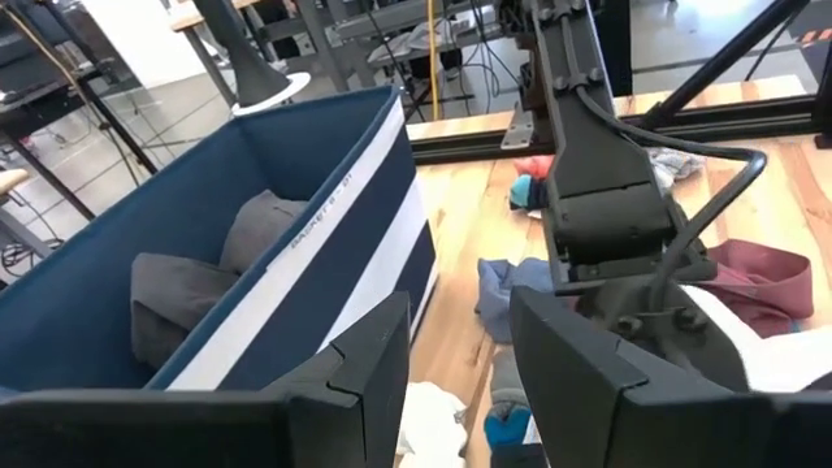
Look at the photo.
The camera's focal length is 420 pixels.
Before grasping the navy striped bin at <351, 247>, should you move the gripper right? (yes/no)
no
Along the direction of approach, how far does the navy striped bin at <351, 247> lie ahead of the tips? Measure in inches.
Close to 10 in.
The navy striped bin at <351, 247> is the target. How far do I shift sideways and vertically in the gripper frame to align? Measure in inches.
Move the gripper 3 in left and 3 in down.
